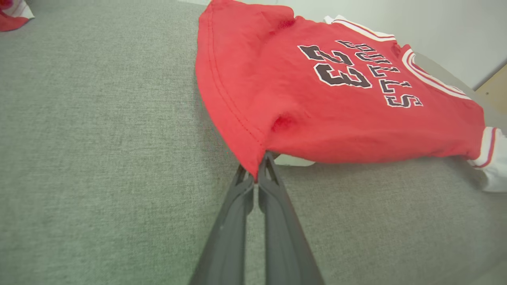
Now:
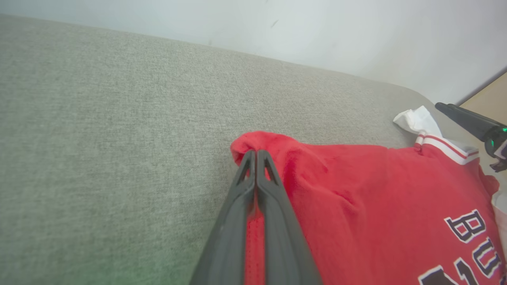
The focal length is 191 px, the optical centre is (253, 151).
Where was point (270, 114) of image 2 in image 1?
hidden
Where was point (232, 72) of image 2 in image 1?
hidden
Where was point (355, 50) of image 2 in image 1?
[354, 14]
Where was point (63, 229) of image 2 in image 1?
[152, 36]
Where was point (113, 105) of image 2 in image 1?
[170, 13]
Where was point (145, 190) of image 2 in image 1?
[184, 33]
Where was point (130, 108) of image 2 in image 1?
[177, 14]
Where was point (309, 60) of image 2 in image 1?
hidden
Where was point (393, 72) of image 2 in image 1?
[400, 34]
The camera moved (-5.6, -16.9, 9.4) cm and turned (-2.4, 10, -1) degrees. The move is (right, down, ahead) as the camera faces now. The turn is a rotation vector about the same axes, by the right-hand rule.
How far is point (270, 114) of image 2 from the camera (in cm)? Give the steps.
In image 1: hidden, so can't triangulate
Depth ≈ 18.2 cm
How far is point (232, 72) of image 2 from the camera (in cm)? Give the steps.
In image 1: hidden, so can't triangulate
Depth ≈ 20.9 cm
